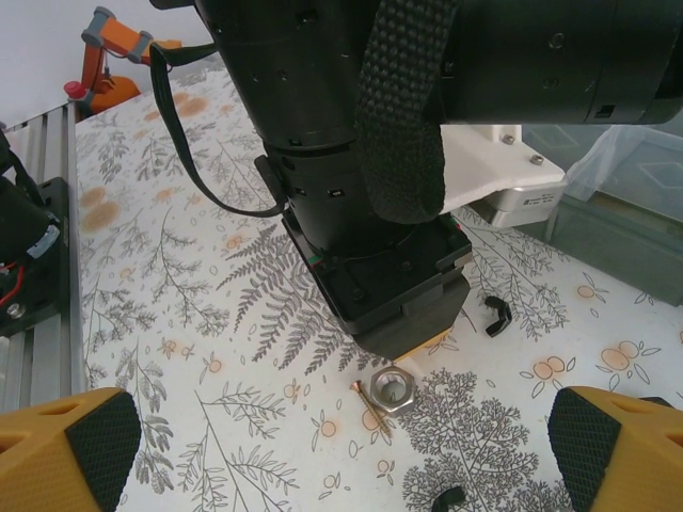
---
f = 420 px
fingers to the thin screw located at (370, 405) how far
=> From the fingertips, the distance to the thin screw located at (370, 405) comes to 149 millimeters.
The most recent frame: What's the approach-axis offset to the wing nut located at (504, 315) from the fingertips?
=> Moving straight along its axis, the tool tip reaches the level of the wing nut located at (504, 315) after 132 millimeters.
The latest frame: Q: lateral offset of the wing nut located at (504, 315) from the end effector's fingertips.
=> The sideways correction needed to align the end effector with the wing nut located at (504, 315) is 92 millimeters to the right.
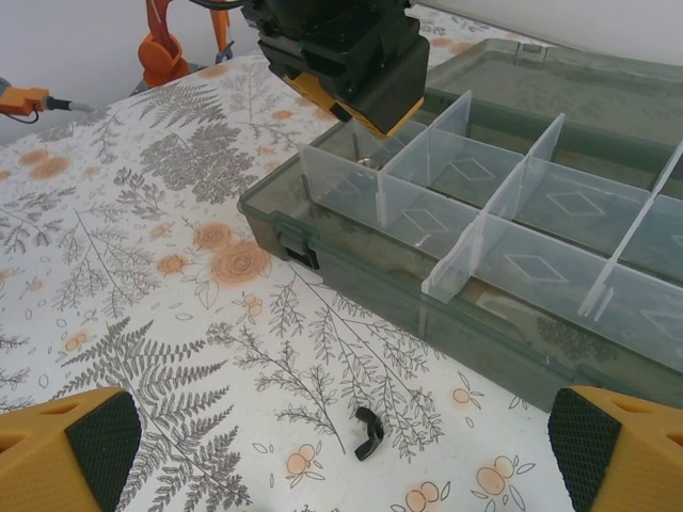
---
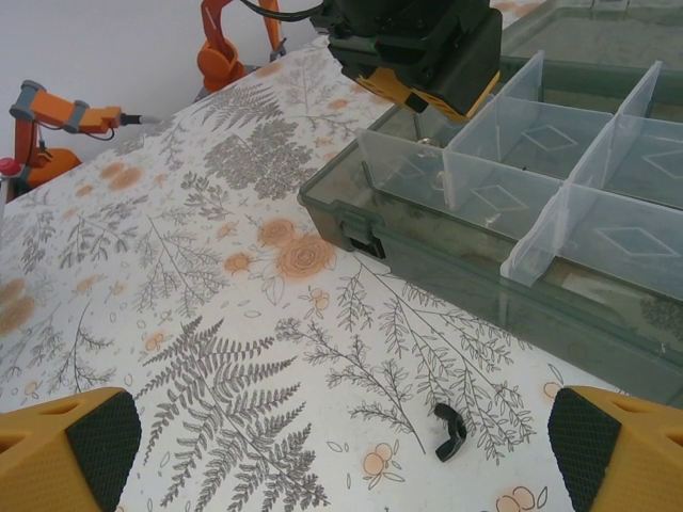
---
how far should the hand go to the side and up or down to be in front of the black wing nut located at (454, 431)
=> Lining the jaws up with the black wing nut located at (454, 431) requires a translation of 52 millimeters to the right and 90 millimeters down.
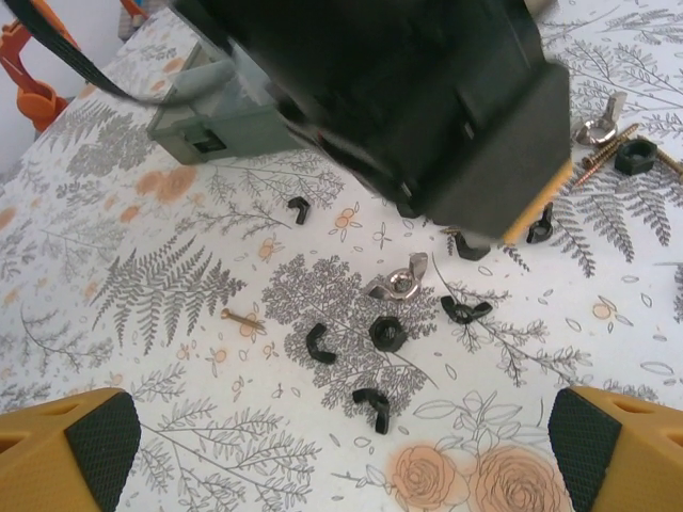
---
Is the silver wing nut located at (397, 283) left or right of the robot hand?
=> In this image, the silver wing nut located at (397, 283) sits on the gripper's right.
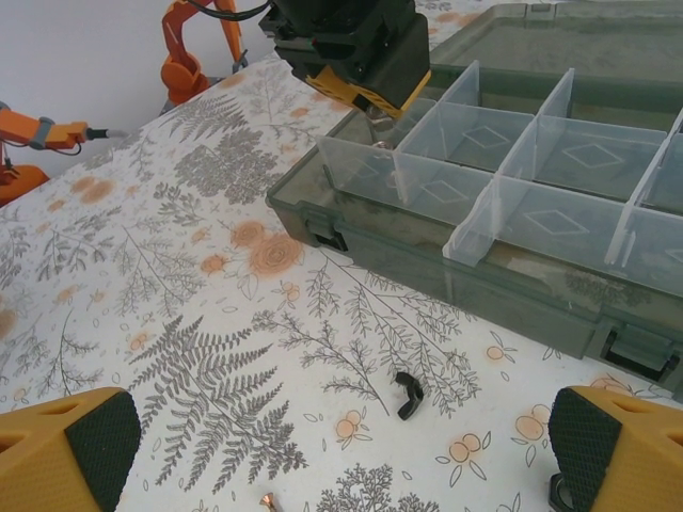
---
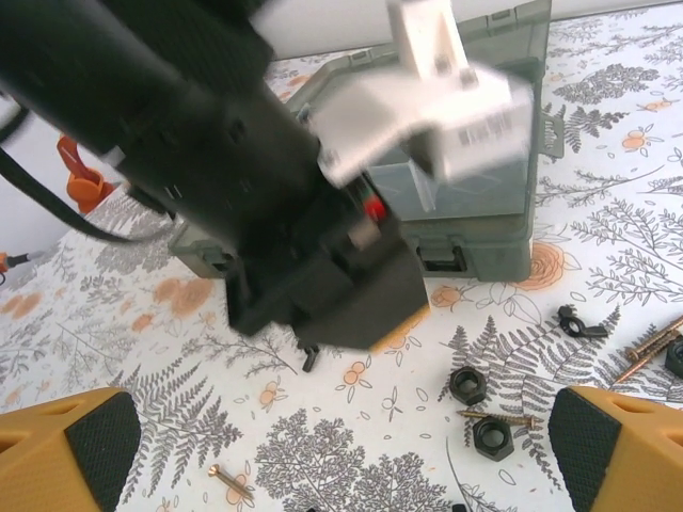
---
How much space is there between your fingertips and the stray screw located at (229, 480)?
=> Distance from the claw tips to the stray screw located at (229, 480) is estimated at 200 millimeters.
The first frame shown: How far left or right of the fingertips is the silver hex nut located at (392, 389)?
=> Centering the tool tip on the silver hex nut located at (392, 389) calls for a sideways translation of 27 millimeters to the right.
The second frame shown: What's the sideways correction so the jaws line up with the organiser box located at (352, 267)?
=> The lateral move that lines the hand up with the organiser box located at (352, 267) is 5 millimeters to the right.
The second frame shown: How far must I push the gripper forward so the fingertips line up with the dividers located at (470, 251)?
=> In the gripper's forward direction, the gap from the tips to the dividers located at (470, 251) measures 159 millimeters.
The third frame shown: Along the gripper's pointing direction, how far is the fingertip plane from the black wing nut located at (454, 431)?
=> The fingertips would draw even with the black wing nut located at (454, 431) after a forward move of 72 millimeters.
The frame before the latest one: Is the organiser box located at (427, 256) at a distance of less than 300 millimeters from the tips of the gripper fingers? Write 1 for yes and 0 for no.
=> 1
